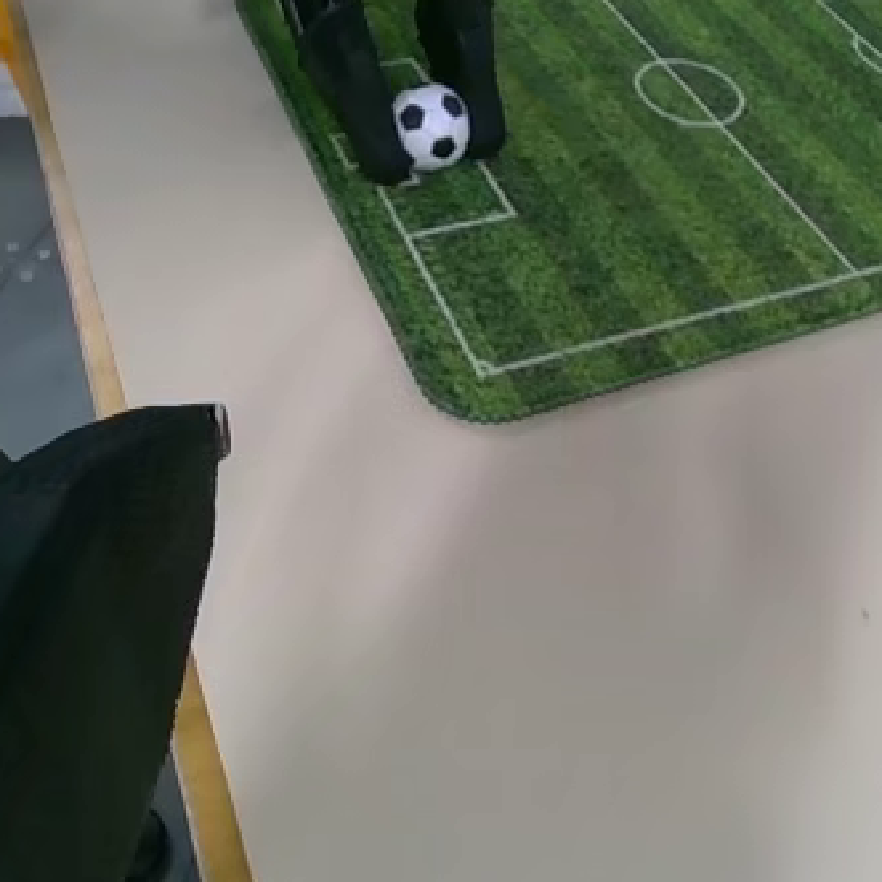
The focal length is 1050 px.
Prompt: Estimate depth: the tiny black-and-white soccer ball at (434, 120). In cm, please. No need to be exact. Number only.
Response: 27

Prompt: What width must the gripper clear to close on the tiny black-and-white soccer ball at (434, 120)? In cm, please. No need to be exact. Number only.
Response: 2

